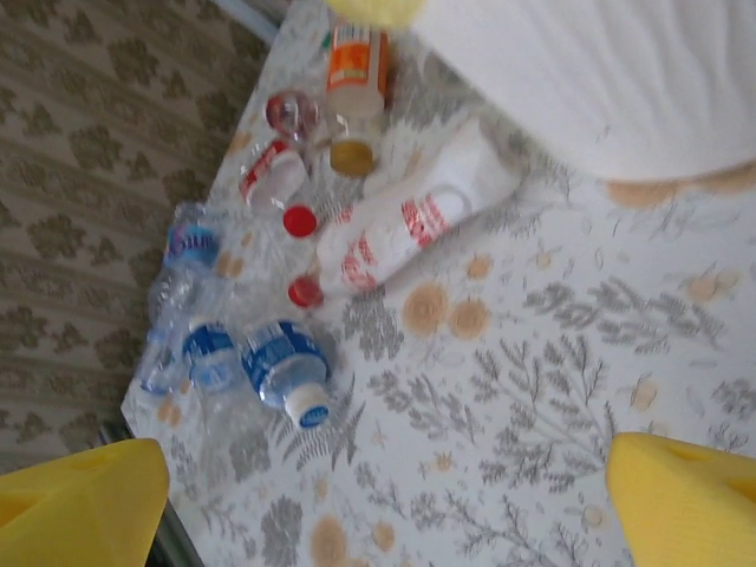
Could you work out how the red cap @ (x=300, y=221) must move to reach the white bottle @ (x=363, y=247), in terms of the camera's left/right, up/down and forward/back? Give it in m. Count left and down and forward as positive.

(-0.066, 0.033, -0.097)

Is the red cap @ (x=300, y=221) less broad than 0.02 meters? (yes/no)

No

